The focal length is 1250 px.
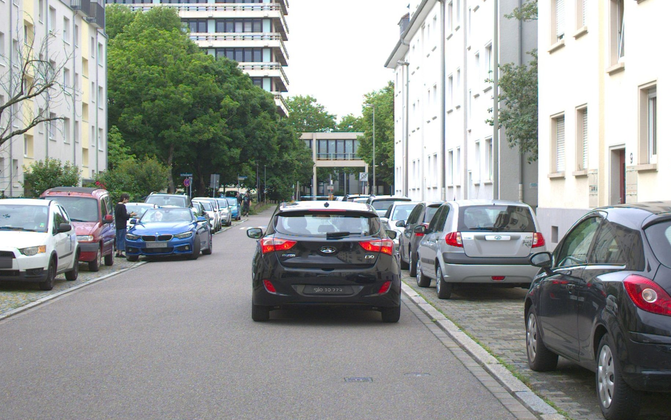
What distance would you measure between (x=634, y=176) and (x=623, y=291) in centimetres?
1767

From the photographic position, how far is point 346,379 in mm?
10620

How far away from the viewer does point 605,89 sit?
2627 cm

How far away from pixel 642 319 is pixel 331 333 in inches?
256

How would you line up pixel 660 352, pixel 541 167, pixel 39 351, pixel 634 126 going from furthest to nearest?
pixel 541 167 > pixel 634 126 > pixel 39 351 > pixel 660 352

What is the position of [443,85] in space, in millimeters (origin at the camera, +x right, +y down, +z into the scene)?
(4944, -5657, 57610)

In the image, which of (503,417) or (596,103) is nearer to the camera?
(503,417)

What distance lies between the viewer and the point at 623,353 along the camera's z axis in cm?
825

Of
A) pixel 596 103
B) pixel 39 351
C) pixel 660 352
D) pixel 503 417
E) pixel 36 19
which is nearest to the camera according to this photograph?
pixel 660 352

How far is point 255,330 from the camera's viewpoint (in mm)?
14478

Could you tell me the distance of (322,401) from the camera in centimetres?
938

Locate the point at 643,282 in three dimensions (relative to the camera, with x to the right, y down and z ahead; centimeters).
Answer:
(200, 47, 815)

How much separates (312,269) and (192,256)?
56.8 ft

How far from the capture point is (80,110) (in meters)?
70.9

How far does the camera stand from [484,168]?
147 feet

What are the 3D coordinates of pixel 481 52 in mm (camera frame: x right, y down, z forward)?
(5460, -5839, 47029)

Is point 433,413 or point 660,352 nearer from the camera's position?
point 660,352

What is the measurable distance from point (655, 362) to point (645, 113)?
52.2ft

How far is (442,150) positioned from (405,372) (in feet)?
156

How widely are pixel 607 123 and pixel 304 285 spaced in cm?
1365

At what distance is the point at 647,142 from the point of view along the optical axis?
23.0 m

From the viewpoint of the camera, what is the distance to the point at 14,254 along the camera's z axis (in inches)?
801
